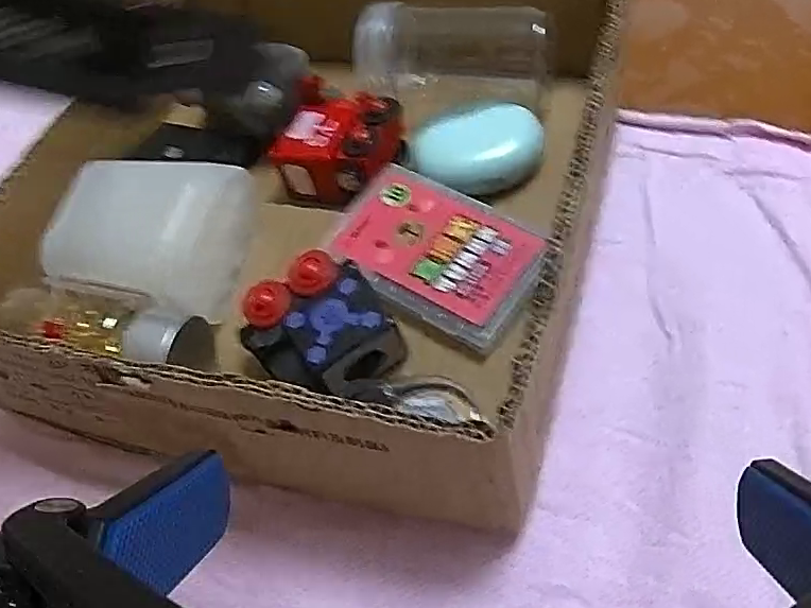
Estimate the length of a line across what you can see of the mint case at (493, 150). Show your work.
Physical span ≈ 5.9 cm
Edge pixels: (407, 150), (542, 150)
Span in pixels = 542 − 407 = 135 px
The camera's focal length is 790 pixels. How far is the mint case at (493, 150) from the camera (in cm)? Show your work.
Distance = focal length × physical span / span in pixels = 790 × 5.9 / 135 = 34.5 cm
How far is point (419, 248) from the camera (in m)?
0.311
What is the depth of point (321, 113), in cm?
35.3
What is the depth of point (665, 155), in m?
0.372
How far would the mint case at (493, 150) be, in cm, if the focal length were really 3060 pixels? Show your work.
Distance = focal length × physical span / span in pixels = 3060 × 5.9 / 135 = 133.7 cm
